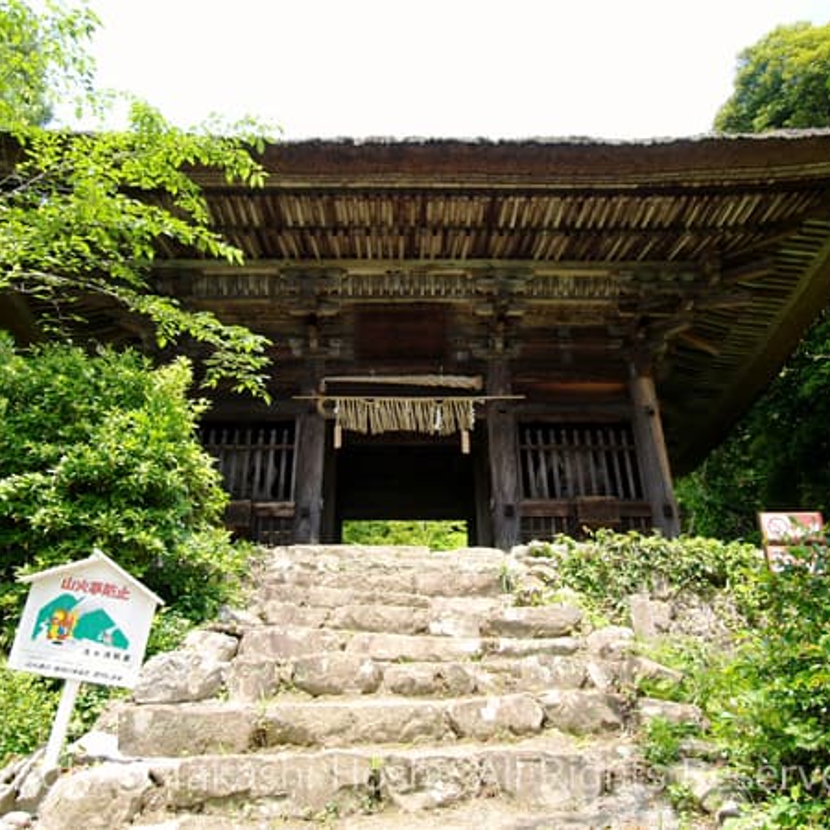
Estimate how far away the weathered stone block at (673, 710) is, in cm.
325.4
